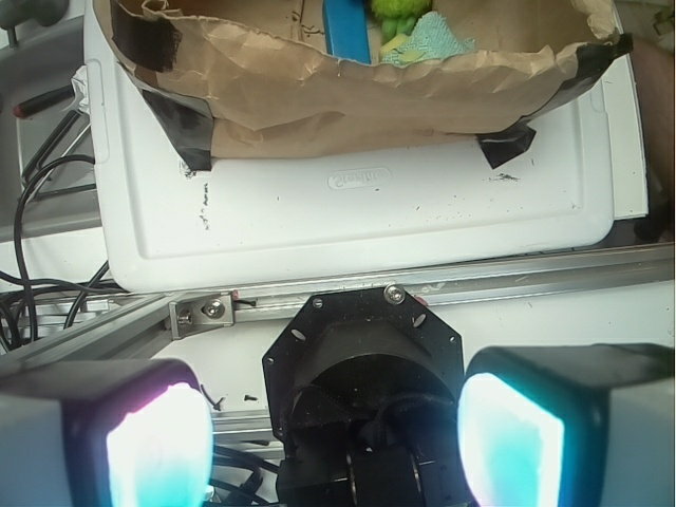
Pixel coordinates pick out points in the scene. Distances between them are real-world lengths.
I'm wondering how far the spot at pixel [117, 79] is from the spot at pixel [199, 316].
203 millimeters
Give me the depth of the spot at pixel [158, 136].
271 millimeters
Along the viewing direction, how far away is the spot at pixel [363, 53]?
251 millimeters
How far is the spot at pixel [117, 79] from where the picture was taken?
269 millimeters
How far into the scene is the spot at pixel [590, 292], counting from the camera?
276 millimeters
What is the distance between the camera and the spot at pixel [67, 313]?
301 millimeters
